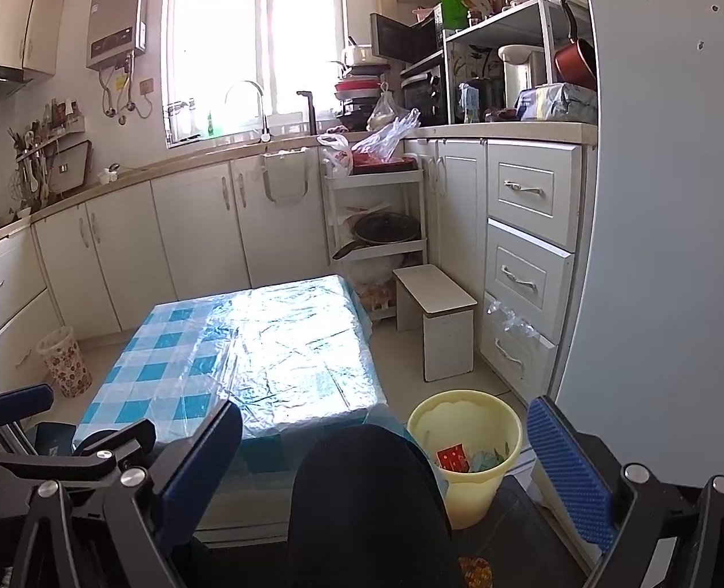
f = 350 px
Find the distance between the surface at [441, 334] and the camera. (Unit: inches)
about 41.1 in
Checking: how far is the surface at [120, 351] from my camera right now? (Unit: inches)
about 55.0 in
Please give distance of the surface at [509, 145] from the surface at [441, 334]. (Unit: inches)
about 23.1 in
